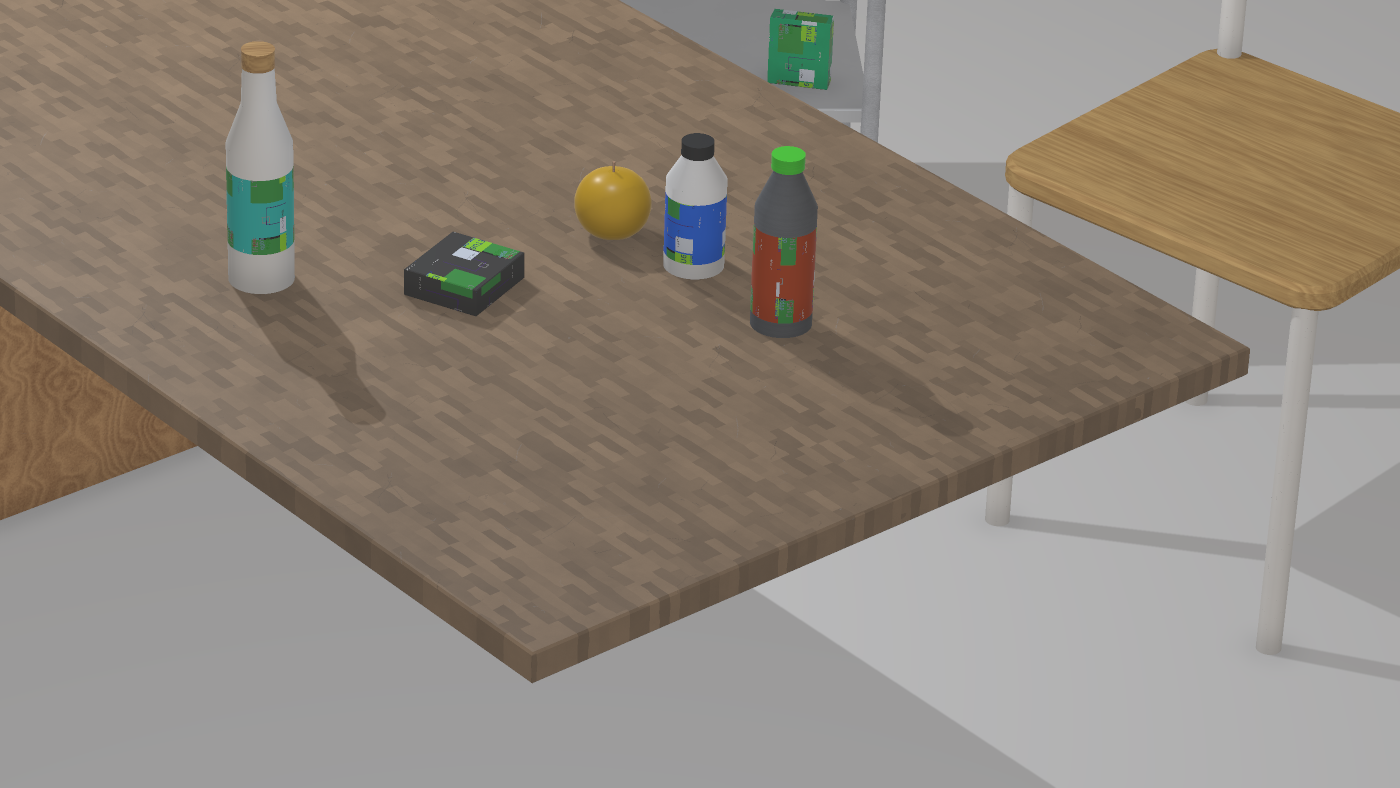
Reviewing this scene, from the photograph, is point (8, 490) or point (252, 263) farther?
point (8, 490)

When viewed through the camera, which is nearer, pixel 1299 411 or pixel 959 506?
pixel 1299 411

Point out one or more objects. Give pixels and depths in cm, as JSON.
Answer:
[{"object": "box", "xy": [464, 273], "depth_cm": 433.6}]

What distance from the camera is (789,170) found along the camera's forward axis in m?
4.24

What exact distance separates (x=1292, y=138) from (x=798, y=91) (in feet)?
2.06

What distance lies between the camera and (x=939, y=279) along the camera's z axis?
14.474 feet

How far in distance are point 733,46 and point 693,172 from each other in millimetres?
1418

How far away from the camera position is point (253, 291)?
4.35 meters

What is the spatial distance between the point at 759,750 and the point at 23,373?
3.115 feet

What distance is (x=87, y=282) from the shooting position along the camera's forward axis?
14.292 feet

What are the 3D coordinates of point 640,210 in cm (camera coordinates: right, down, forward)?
(-5.5, -16.8, 442.7)

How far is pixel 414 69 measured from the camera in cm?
474.8

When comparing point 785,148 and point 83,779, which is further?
point 83,779

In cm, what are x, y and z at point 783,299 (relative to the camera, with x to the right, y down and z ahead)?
(7.4, -8.4, 428.9)

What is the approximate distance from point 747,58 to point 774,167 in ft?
4.91

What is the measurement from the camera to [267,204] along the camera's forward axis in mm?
4303

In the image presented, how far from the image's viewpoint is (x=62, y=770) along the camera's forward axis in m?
5.02

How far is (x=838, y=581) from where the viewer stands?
17.651 feet
